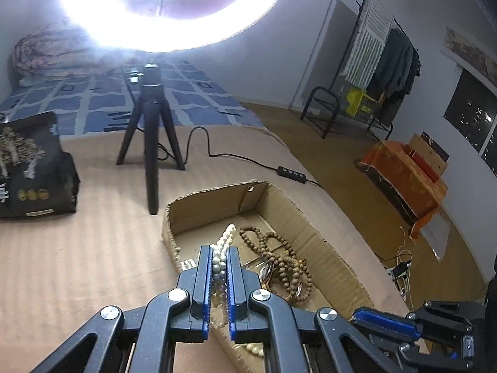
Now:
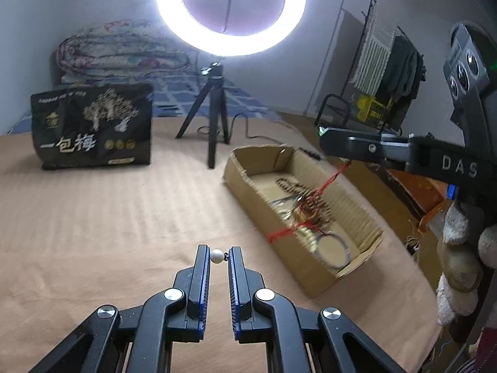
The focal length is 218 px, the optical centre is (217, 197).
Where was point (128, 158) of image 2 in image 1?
[46, 210]
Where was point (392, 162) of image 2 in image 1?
moved
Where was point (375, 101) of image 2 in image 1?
[366, 95]
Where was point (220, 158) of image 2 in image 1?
[165, 197]
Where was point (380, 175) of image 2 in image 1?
[371, 176]
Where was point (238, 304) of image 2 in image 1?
on the gripper
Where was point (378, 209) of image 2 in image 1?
[367, 217]
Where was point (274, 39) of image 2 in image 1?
[240, 21]
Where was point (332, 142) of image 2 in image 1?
moved
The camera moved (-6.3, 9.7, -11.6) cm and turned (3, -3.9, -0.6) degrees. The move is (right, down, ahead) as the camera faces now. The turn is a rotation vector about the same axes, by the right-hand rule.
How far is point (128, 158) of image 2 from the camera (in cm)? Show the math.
Match in image 1: (46, 210)
Lens distortion: too large to triangulate
Depth by eye ≈ 36.5 cm
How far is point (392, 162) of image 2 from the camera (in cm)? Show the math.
Match in image 1: it moved, so can't triangulate
Depth by eye ≈ 8.5 cm
